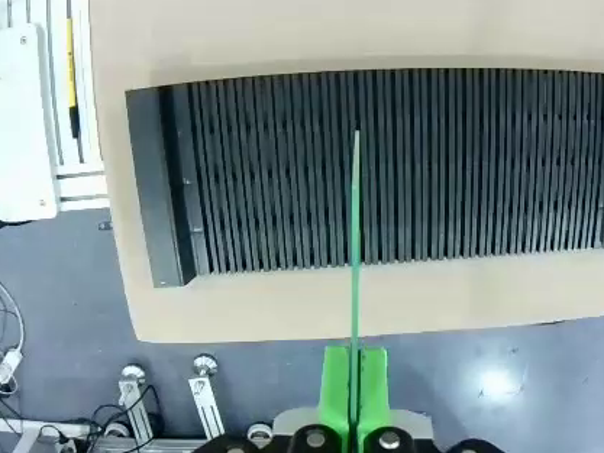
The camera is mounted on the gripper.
estimated depth of pixel (538, 401): 1.61 m.
farther of pixel (449, 432) and pixel (3, 181): Pixel (449, 432).
distance from camera to pixel (429, 303): 0.51 m.
pixel (378, 274) depth: 0.50 m.
pixel (91, 333) depth estimate: 1.53 m.
pixel (87, 290) observed depth: 1.49 m.
